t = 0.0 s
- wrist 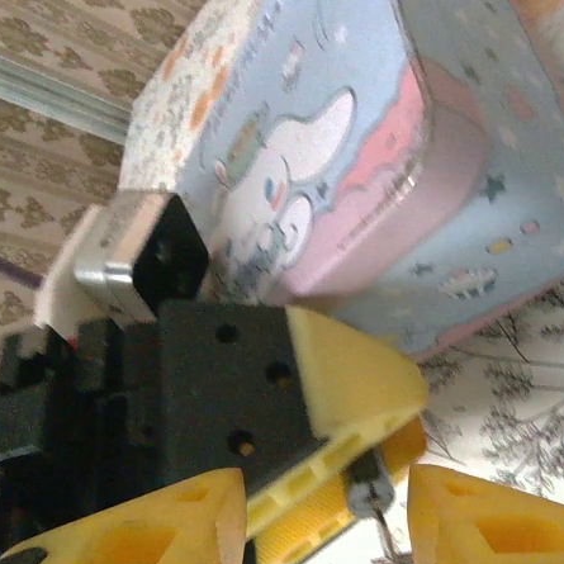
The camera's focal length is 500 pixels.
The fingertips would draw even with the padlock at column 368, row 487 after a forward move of 28 mm.
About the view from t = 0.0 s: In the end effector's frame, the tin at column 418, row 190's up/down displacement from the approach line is 50 mm up.
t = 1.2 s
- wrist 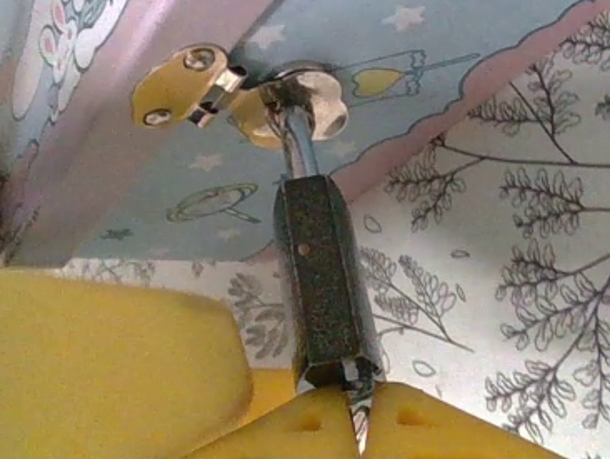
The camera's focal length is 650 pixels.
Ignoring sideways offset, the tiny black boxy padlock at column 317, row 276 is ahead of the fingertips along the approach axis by 7 mm.
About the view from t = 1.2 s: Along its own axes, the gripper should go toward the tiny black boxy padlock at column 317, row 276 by 6 mm left and 20 mm up.
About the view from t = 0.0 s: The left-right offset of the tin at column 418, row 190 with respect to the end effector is 19 mm right.
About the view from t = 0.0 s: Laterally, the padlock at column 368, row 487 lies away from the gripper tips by 12 mm right.
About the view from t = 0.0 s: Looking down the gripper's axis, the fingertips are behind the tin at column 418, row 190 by 33 mm.
